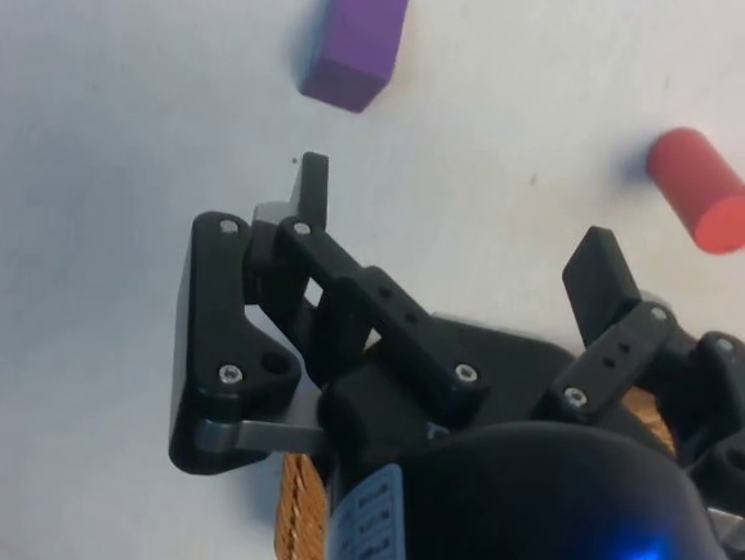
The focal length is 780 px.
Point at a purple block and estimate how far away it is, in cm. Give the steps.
Location: (353, 61)
Endpoints: (321, 36), (394, 61)
Size in pixels = √((394 - 321)² + (61 - 36)²) = 77 px
True size ≈ 3.1 cm
Depth = focal length × true size / size in pixels = 780 × 3.1 / 77 = 31.4 cm
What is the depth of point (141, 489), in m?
0.52
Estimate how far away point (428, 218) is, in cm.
39.3
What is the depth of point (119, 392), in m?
0.47
